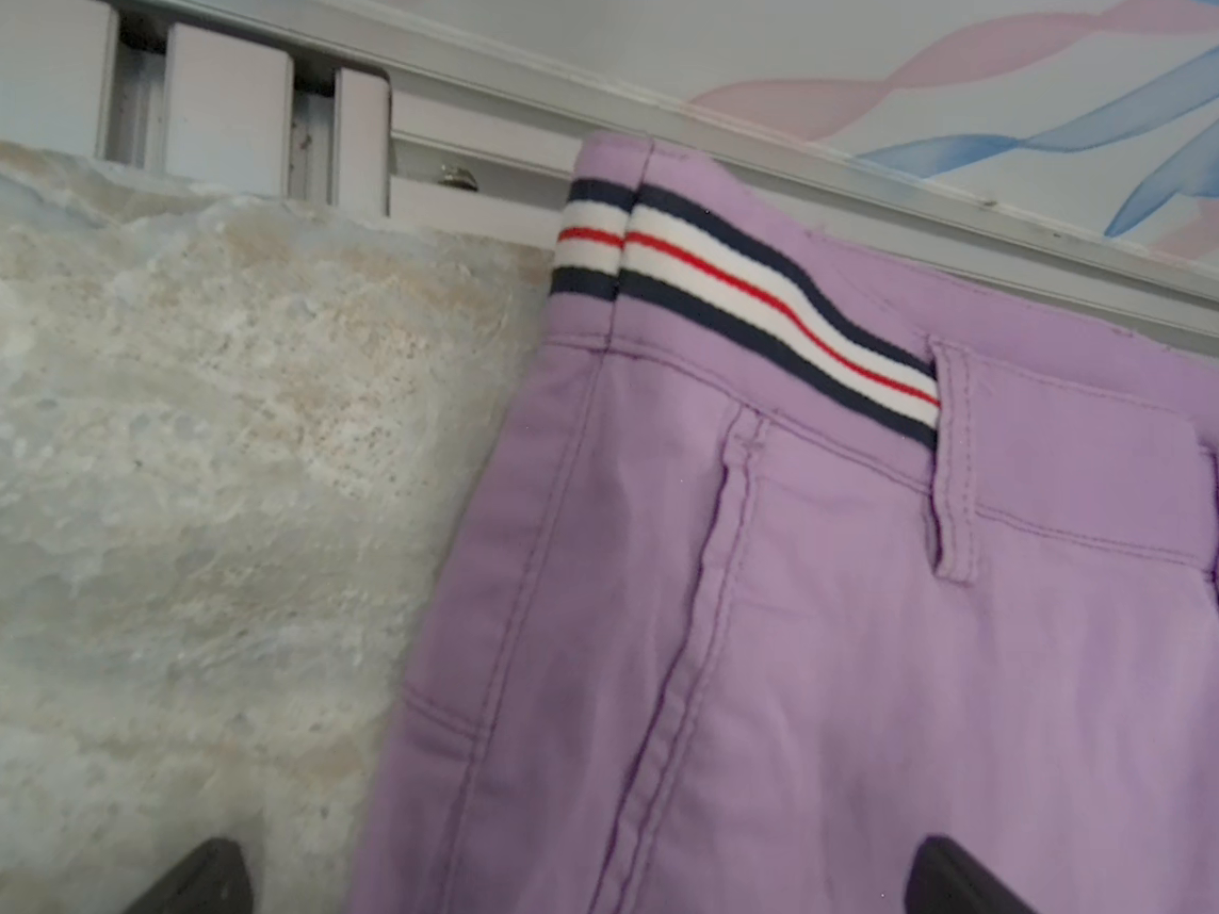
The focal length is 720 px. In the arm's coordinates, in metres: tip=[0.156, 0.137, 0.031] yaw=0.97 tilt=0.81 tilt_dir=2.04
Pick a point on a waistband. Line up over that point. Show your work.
Waistband: at (746, 294)
Where the gripper would land: (539, 835)
Offset right in the picture ≈ 0.036 m
Offset up in the picture ≈ 0.085 m
Picture right, in the arm's axes = (cos(yaw), sin(yaw)) = (cos(0.97), sin(0.97)) = (0.565, 0.825)
Picture up, in the arm's axes = (-sin(yaw), cos(yaw)) = (-0.825, 0.565)
Move = offset right × picture right + offset up × picture up = 0.036 × (0.565, 0.825) + 0.085 × (-0.825, 0.565) = (-0.050, 0.078) m
Target = tip + move = (0.156, 0.137) + (-0.050, 0.078) = (0.106, 0.215) m
Length of the move = √((-0.050)² + 0.078²) = 0.093 m
Lined up to begin with (within 0.02 m)? 0.093 ≥ 0.02, so no
